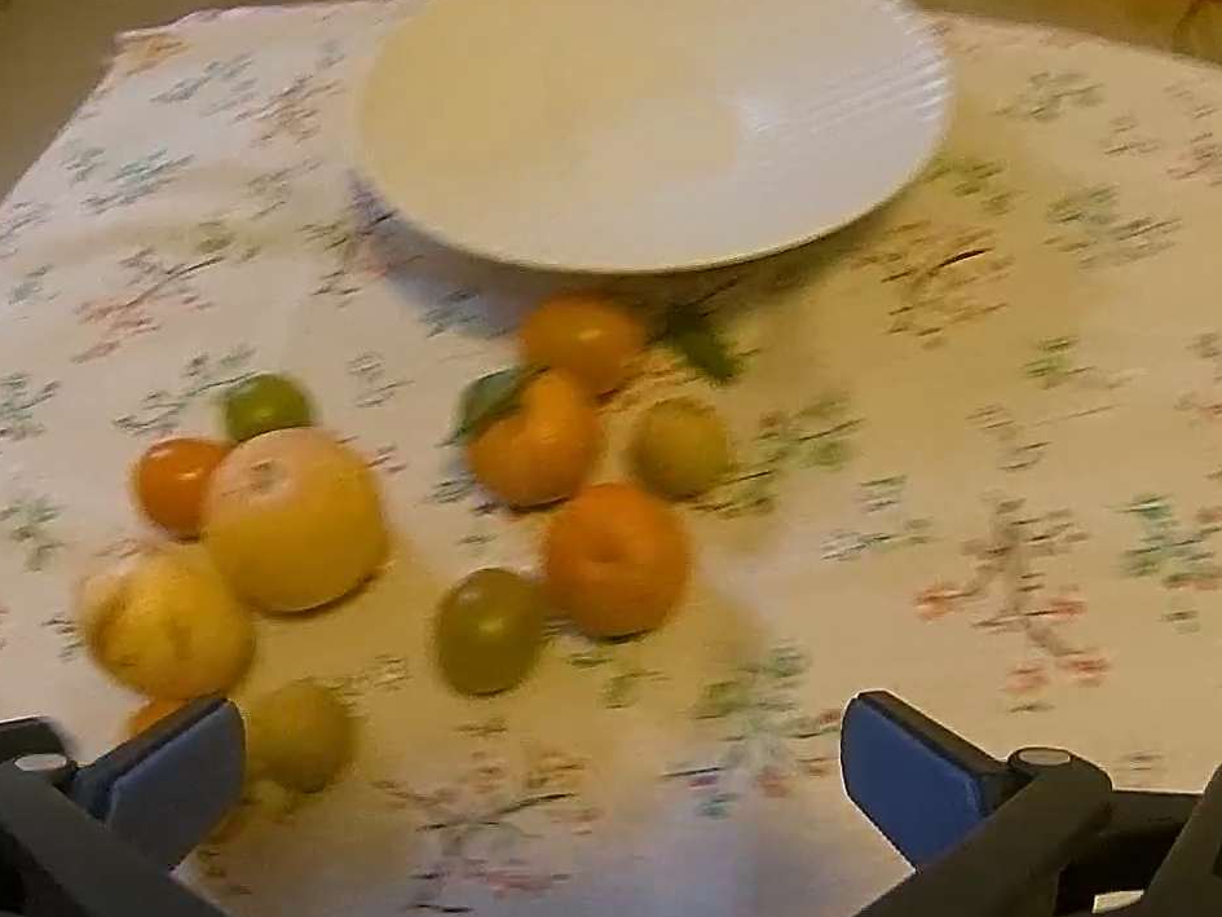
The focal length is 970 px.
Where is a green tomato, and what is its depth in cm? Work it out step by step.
Position in the image: (489, 620)
Opposite edges: (490, 568), (490, 693)
Apparent size = 693 − 568 = 125 px
Actual size ≈ 3.1 cm
Distance = focal length × actual size ÷ apparent size = 970 × 3.1 ÷ 125 = 24.1 cm
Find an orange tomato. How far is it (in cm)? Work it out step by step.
Position in the image: (618, 556)
Opposite edges: (601, 484), (630, 633)
Apparent size = √((630 − 601)² + (633 − 484)²) = 152 px
Actual size ≈ 3.8 cm
Distance = focal length × actual size ÷ apparent size = 970 × 3.8 ÷ 152 = 24.2 cm
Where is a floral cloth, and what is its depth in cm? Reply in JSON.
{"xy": [1172, 439], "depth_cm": 23.9}
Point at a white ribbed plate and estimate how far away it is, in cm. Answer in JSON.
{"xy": [626, 100], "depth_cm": 35.6}
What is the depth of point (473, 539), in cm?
27.1
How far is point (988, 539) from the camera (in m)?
0.236
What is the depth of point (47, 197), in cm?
40.5
